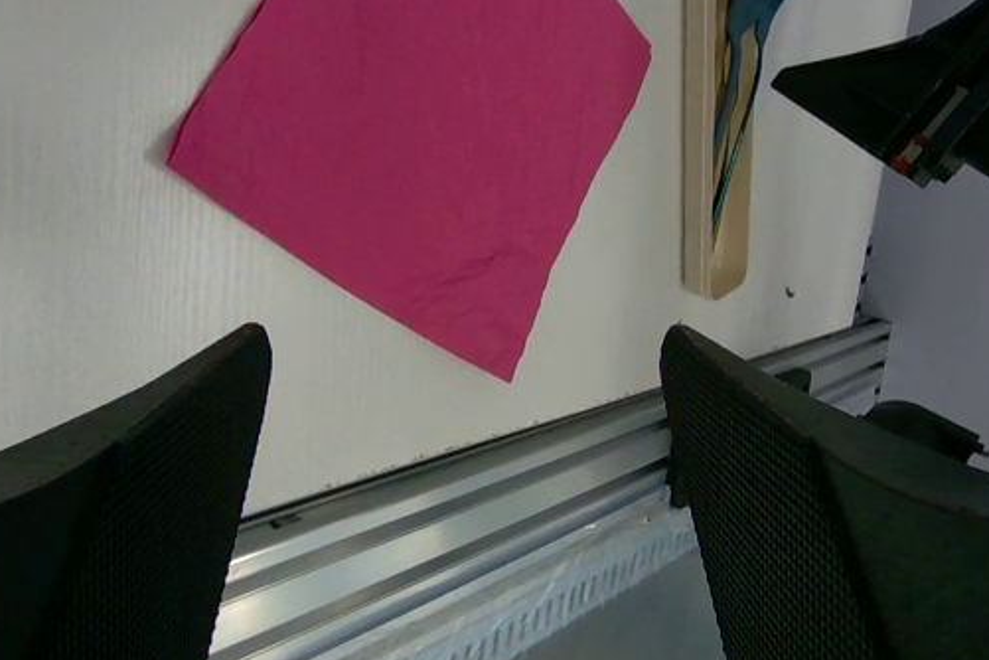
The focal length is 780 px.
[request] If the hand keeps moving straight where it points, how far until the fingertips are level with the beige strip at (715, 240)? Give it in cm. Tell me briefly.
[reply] That'd be 23 cm.
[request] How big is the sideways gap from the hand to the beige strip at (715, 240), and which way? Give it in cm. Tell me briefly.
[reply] 15 cm to the right, roughly.
